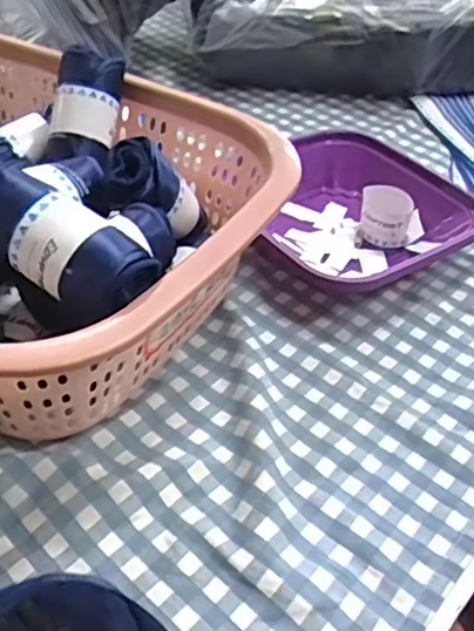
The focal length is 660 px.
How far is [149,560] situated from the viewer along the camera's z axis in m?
0.324

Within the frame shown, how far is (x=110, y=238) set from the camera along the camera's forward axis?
320 mm

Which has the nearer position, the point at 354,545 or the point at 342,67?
the point at 354,545

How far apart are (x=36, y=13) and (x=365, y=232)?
0.343 meters

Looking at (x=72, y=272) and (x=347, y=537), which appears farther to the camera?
(x=347, y=537)

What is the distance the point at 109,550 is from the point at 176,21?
0.773m

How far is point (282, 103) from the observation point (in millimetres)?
735

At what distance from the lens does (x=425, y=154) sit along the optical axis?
67.5cm

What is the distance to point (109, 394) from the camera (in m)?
0.366

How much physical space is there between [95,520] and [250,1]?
562 mm

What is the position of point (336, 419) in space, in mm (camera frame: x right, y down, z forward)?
(61, 64, 401)

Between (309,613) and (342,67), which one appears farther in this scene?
(342,67)

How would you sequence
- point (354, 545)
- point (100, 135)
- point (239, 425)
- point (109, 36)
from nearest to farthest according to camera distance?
point (354, 545), point (239, 425), point (100, 135), point (109, 36)

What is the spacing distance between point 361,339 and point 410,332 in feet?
0.128

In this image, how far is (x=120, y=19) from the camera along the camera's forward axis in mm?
661

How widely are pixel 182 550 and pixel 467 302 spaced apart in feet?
0.967

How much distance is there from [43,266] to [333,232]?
29.4 cm

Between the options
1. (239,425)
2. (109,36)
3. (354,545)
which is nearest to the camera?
(354,545)

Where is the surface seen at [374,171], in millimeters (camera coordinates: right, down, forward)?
(122, -126, 582)

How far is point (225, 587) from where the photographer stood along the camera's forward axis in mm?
316

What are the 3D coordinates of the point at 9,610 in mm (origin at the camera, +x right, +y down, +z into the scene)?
(-97, 126, 278)

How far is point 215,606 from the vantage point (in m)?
0.309

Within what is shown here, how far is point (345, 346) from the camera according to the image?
449 mm
